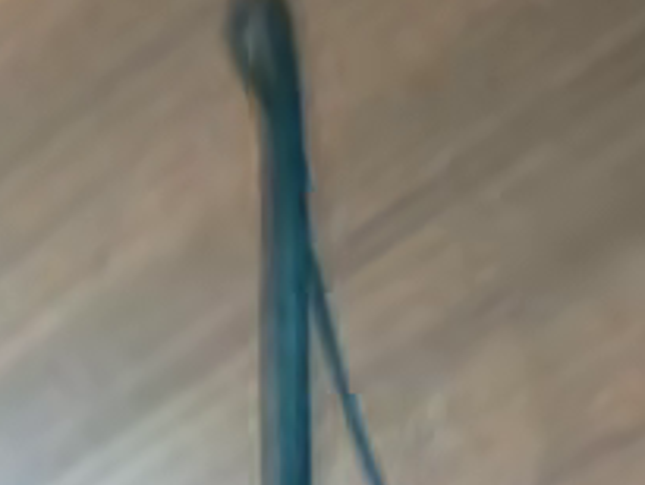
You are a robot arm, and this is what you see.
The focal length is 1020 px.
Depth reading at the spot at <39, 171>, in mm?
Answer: Close to 439 mm.
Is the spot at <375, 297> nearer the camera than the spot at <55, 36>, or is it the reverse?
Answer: The spot at <375, 297> sits closer.
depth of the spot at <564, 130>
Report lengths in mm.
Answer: About 363 mm.
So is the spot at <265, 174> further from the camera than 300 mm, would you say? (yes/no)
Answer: yes
